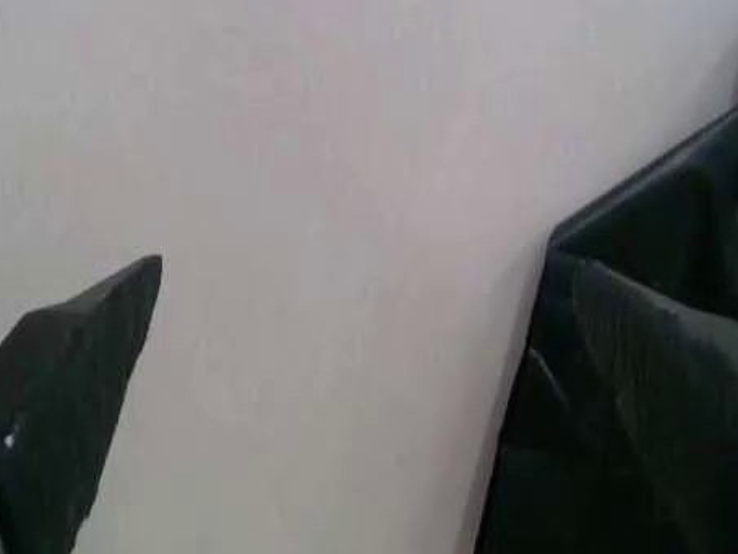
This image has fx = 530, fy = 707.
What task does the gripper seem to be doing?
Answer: It seems to be reaching around or handling the dark object at the right, though the exact task isn't clear.
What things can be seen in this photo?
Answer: Two gripper fingers, a dark shiny object, a pale surface
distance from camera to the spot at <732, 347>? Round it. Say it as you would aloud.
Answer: Ten centimetres
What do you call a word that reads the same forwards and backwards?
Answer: It is called a palindrome.
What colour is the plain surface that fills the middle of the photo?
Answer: It is a pale greyish white with a slight pink tint.
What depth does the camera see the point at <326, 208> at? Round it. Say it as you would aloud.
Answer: Forty-one centimetres
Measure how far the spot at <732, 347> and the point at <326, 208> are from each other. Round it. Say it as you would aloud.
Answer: Thirty-three centimetres
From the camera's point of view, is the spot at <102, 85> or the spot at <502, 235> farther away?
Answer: The spot at <502, 235>
